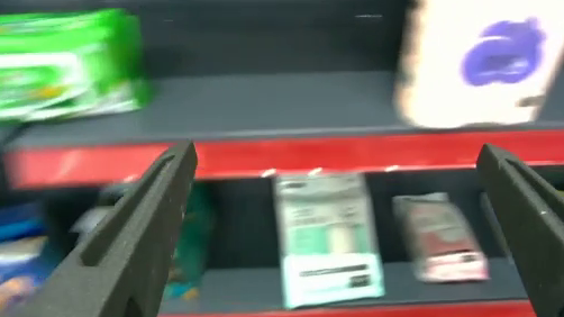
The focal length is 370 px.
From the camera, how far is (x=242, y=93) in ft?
1.499

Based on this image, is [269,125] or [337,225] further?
[337,225]

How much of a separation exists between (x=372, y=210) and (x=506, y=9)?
554 mm

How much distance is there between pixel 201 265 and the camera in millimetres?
692

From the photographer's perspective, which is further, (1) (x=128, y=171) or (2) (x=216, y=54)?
(2) (x=216, y=54)

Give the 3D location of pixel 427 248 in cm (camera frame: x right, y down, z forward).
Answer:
(28.2, 17.5, 68.5)

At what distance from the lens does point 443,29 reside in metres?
0.326

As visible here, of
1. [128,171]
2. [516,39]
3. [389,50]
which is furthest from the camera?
[389,50]

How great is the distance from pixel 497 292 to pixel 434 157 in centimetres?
42.6

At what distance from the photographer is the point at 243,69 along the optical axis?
502mm

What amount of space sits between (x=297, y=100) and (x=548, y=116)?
0.274 m

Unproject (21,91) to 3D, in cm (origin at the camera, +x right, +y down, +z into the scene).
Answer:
(-26.1, -6.7, 39.6)

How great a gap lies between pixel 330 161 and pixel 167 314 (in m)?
0.444

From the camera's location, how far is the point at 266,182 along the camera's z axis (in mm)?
802

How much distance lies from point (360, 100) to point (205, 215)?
1.372 ft

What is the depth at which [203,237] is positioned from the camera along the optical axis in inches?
28.00

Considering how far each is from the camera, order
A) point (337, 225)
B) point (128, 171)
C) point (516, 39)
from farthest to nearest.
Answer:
1. point (337, 225)
2. point (128, 171)
3. point (516, 39)

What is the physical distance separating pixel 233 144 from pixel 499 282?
585 mm

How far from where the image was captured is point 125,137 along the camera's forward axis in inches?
15.85

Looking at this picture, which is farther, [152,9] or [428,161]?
[152,9]

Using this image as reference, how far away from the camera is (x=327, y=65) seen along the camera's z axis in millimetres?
498

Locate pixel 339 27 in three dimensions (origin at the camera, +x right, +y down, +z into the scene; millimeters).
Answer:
(92, -204, 578)

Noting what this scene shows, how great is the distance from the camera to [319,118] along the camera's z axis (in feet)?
1.341
